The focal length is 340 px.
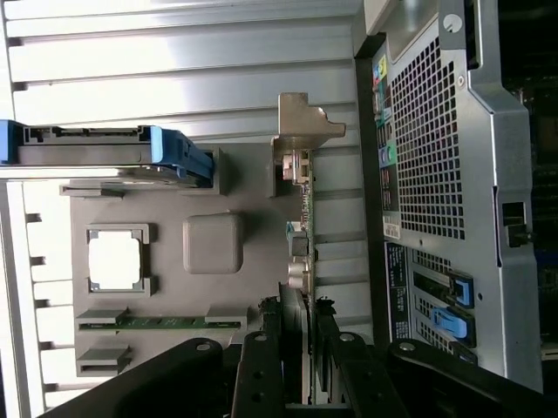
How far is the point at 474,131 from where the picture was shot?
0.159 meters

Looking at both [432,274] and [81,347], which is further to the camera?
[81,347]

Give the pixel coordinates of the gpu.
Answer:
[300, 218]

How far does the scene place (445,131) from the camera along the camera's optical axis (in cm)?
18.6

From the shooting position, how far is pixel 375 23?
244mm

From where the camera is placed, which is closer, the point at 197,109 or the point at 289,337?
the point at 289,337

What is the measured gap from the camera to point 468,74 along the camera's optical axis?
0.162 m

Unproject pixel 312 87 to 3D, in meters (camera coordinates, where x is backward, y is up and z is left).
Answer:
(-0.312, 0.115, -0.031)

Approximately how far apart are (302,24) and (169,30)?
0.399 ft

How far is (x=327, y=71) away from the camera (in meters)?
0.312

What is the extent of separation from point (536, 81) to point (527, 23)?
0.049 metres

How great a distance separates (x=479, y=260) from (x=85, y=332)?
11.55 inches

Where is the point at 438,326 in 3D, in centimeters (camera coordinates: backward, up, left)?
(-19.4, -6.4, -9.1)

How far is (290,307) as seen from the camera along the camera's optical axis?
0.457 ft

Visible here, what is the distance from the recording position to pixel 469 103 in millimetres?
161

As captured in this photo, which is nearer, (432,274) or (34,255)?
(432,274)

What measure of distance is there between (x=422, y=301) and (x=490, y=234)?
0.143 m

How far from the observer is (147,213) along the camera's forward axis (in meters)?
0.309
